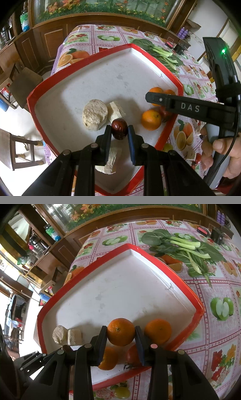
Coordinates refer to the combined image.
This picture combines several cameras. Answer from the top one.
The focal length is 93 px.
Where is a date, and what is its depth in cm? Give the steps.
Position in the image: (119, 129)
Edge pixels: (119, 118), (120, 140)
Apparent size = √((120 − 119)² + (140 − 118)²) = 22 px
Physical size ≈ 2.9 cm
Depth = focal length × physical size / apparent size = 93 × 2.9 / 22 = 12.3 cm
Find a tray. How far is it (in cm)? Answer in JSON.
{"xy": [45, 89], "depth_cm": 11.8}
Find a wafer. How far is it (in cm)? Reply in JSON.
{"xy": [117, 111], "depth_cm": 12.7}
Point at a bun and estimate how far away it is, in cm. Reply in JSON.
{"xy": [95, 114], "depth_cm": 11.2}
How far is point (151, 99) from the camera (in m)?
0.143
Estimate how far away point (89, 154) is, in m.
0.064
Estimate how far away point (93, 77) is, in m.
0.174
